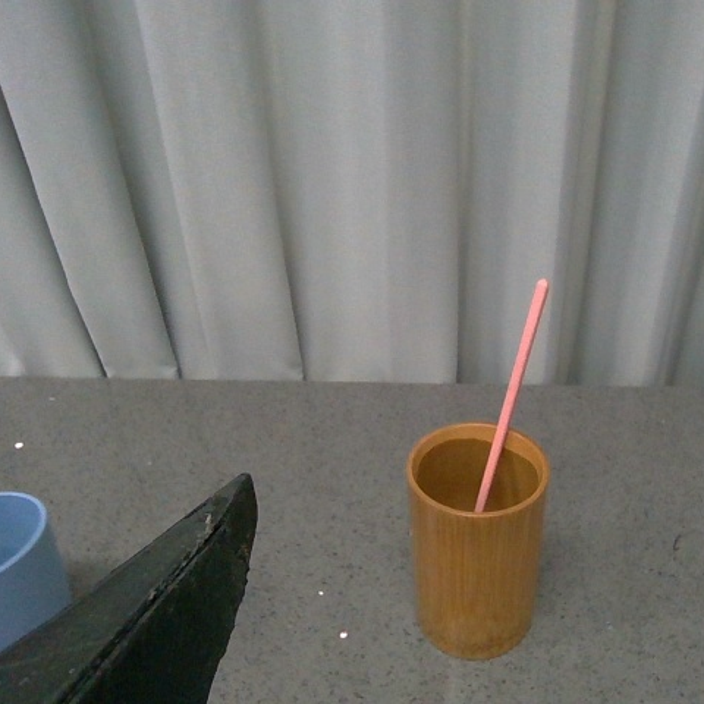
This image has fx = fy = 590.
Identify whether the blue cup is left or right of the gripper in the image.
left
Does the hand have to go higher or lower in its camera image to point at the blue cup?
down
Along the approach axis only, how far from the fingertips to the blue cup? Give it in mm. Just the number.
135
